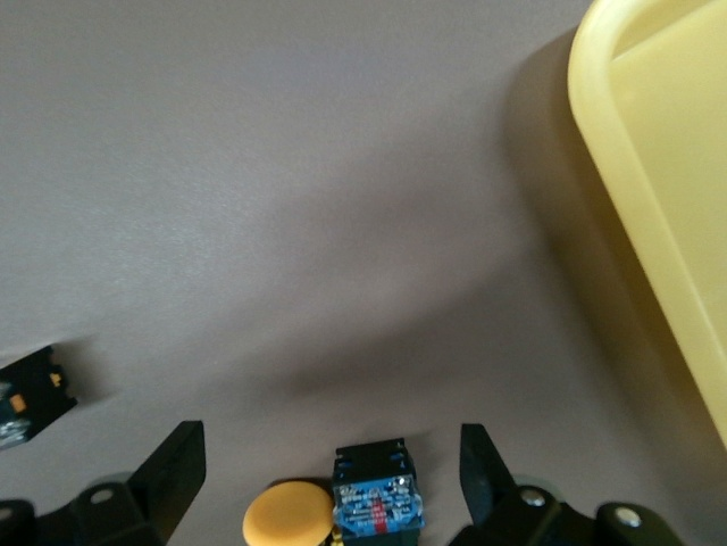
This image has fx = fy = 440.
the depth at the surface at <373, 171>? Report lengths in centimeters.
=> 18.3 cm.
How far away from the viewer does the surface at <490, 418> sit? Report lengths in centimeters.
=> 20.3 cm.
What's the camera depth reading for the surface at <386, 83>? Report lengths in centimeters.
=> 17.8 cm.
